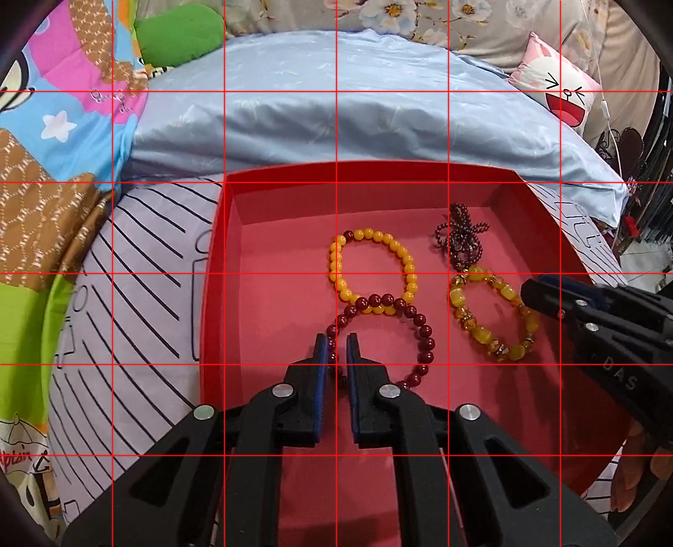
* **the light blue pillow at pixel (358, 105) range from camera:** 26.4 cm
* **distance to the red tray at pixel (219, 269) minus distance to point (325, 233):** -6.1 cm
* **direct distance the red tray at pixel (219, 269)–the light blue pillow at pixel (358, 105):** 25.8 cm
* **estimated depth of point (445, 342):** 14.7 cm
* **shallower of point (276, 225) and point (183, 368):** Point (183, 368)
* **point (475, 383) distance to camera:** 13.2 cm
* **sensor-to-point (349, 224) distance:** 19.1 cm
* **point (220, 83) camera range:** 30.3 cm
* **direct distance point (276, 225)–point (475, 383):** 17.6 cm
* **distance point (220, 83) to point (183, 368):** 41.5 cm
